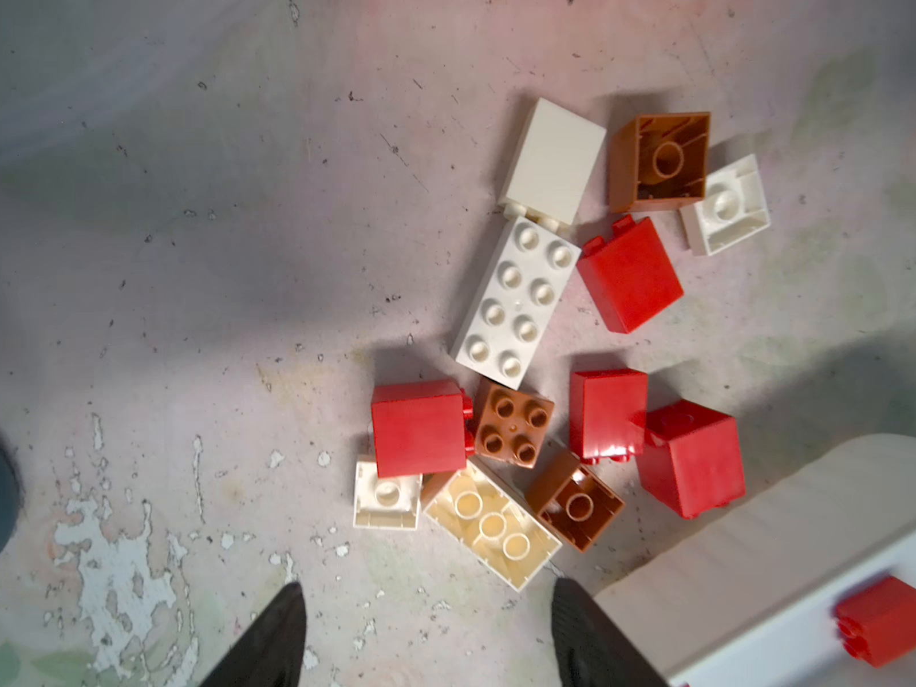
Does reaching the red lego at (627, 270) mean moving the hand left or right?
right
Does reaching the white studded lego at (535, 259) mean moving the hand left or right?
right
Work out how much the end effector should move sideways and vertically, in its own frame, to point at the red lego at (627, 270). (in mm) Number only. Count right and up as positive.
(89, 46)
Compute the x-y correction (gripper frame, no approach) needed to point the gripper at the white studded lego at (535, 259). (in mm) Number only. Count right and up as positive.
(46, 52)
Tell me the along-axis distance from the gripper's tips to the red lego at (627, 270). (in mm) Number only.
111
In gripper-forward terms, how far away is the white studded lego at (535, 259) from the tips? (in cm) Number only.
10.6
